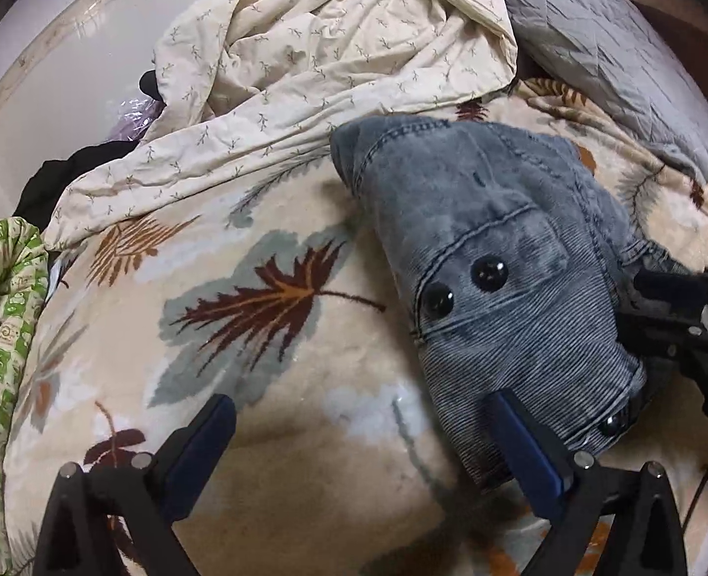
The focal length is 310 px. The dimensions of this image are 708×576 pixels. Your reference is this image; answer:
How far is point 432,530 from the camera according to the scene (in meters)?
0.090

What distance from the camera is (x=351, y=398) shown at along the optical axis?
0.449 feet

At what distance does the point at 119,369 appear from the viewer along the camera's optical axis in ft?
0.534

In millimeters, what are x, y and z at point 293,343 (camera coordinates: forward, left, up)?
(163, 33, -30)

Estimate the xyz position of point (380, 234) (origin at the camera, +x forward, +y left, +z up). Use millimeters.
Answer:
(165, -14, 29)

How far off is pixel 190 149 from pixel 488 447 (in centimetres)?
40.1

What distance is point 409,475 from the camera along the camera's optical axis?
0.108 meters

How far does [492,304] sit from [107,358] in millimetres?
252

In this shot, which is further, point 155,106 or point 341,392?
point 155,106

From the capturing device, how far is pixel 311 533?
0.095 m

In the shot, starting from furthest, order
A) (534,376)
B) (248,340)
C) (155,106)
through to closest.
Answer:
1. (155,106)
2. (248,340)
3. (534,376)

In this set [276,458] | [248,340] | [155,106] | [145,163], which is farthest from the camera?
[155,106]

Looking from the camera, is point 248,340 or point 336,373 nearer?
point 336,373

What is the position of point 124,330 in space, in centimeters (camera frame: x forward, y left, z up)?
(18.8, 18.1, -3.0)

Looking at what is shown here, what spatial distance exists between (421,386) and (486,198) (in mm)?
92

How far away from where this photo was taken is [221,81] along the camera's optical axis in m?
0.333

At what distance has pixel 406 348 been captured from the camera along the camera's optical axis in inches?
5.99

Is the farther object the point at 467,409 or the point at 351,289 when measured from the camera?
the point at 351,289

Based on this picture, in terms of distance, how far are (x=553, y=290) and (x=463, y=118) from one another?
1.126 ft

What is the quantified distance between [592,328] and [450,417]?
0.068 m

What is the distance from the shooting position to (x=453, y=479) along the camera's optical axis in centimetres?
10.4

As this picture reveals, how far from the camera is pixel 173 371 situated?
0.159m

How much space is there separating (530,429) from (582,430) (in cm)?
3.0
